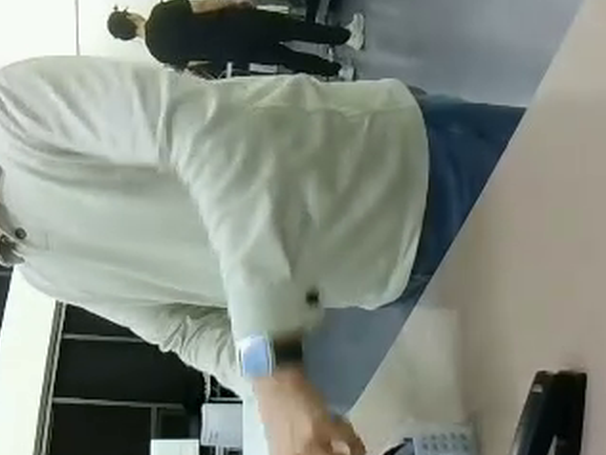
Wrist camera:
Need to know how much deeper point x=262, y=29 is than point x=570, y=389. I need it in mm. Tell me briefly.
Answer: Close to 3500mm.
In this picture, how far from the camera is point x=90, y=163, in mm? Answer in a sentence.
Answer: The camera is 863mm from point x=90, y=163.
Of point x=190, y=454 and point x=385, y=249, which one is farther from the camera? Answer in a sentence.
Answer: Point x=190, y=454 is deeper.
